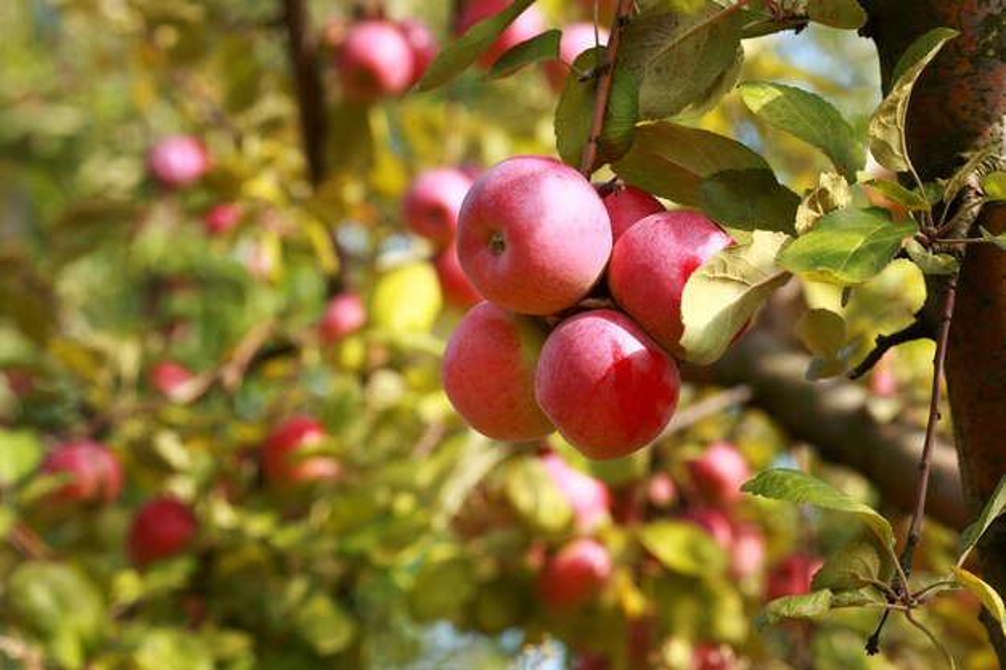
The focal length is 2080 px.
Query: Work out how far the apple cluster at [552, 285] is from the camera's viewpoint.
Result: 35.5 in
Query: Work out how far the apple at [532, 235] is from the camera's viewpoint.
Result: 35.2 in
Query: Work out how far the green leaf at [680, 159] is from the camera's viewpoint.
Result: 37.2 in
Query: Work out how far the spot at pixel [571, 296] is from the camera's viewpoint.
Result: 35.8 in
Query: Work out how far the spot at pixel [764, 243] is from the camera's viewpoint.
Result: 34.7 in
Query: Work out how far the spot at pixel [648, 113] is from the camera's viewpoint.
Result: 37.9 in
